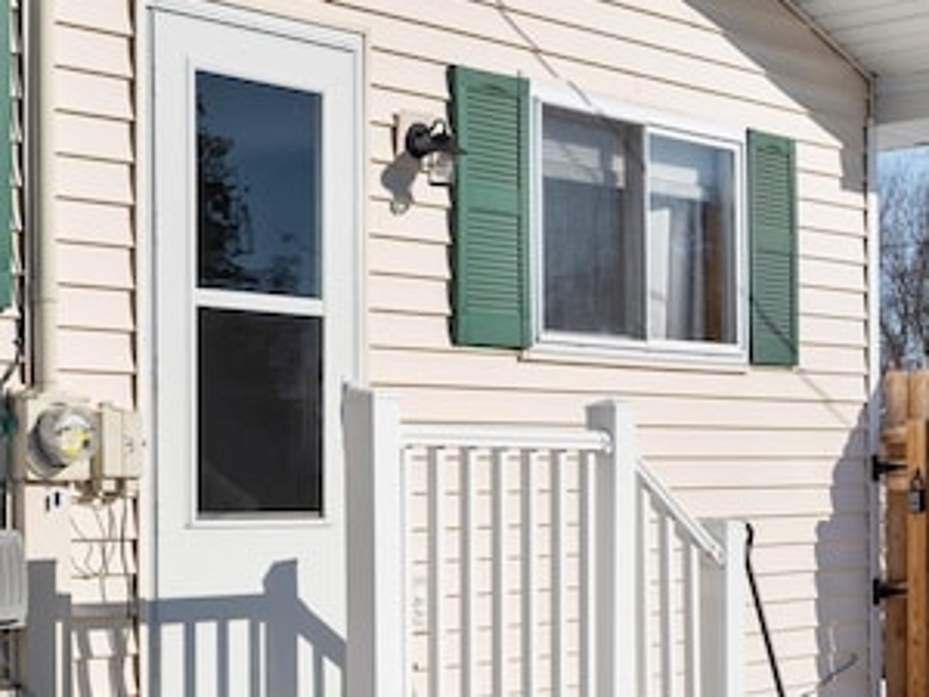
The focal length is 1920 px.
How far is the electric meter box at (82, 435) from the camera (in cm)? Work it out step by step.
Endpoints: (10, 431), (143, 450)
Actual size ≈ 35.2 cm
Apparent size = √((143 - 10)² + (450 - 431)²) = 134 px
Depth = focal length · actual size / apparent size = 1920 · 35.2 / 134 = 504.4 cm
